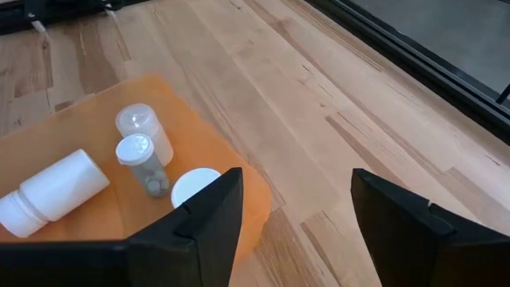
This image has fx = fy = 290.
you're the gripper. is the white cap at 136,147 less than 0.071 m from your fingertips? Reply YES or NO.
NO
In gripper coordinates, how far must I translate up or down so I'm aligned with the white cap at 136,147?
down 0.032 m
